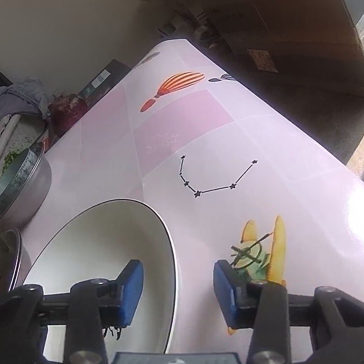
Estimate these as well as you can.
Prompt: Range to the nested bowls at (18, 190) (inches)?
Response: 15.9

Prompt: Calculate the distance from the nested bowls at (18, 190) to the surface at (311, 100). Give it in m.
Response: 0.887

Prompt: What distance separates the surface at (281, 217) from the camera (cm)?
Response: 17.5

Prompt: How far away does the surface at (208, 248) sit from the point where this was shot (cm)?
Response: 19.3

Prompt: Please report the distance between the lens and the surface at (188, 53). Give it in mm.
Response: 514

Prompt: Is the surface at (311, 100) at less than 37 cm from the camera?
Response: No.

